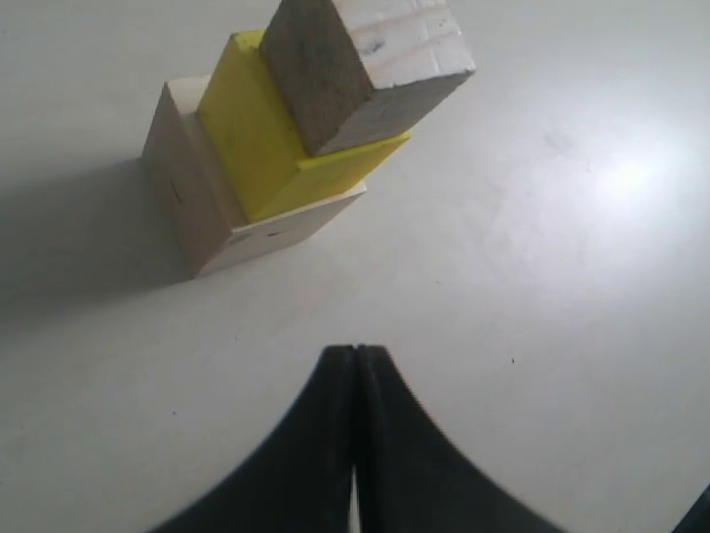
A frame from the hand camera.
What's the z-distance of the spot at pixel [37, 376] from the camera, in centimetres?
27.2 cm.
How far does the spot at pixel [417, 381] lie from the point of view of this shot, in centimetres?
36.8 cm.
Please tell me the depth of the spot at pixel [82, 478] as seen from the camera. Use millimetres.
270 mm.
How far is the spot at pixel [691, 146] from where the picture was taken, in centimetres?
61.0 cm.
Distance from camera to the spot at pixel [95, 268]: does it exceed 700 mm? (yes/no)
No.
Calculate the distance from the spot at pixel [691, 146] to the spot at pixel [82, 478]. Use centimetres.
64.0 cm.
